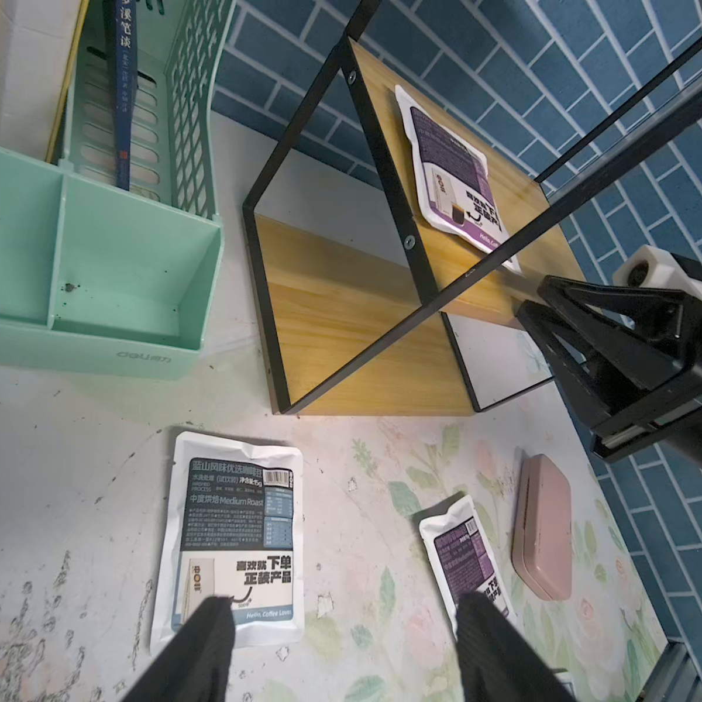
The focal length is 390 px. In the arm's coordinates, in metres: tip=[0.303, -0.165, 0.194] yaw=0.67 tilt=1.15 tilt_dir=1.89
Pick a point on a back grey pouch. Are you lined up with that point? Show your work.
Back grey pouch: pixel (234, 535)
Spot straight below the gripper: (143, 622)
Offset right in the picture ≈ 0.041 m
Offset up in the picture ≈ 0.047 m
Picture right, in the arm's axes = (cos(yaw), sin(yaw)) = (cos(0.67), sin(0.67)) = (0.784, 0.621)
Picture up, in the arm's axes = (-sin(yaw), cos(yaw)) = (-0.621, 0.784)
Move = offset right × picture right + offset up × picture up = 0.041 × (0.784, 0.621) + 0.047 × (-0.621, 0.784) = (0.003, 0.062) m
New position = tip + move = (0.303, -0.165) + (0.003, 0.062) = (0.306, -0.103) m
Distance to move = √(0.003² + 0.062²) = 0.062 m
Lined up (within 0.02 m)? 0.062 ≥ 0.02, so no
